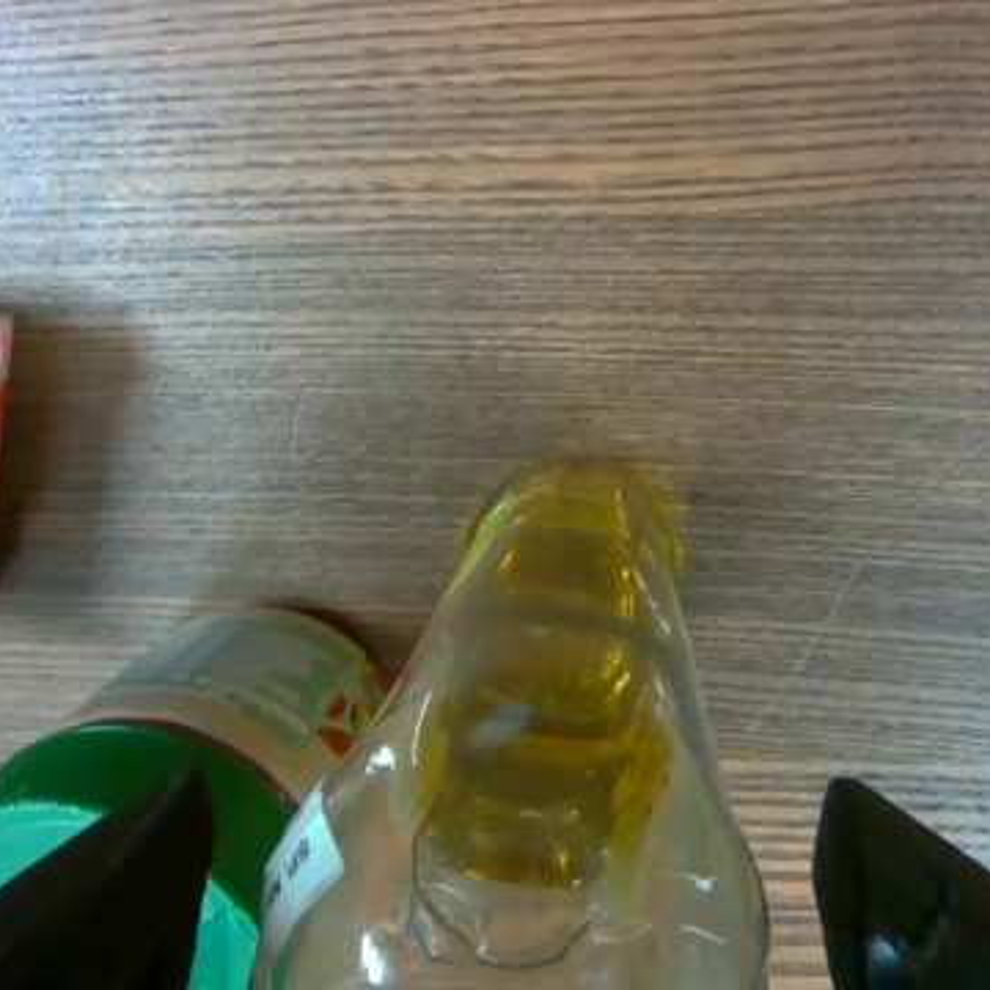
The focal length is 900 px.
Straight-line range from the fingertips to the bottle at pixel (510, 853): 24 mm.
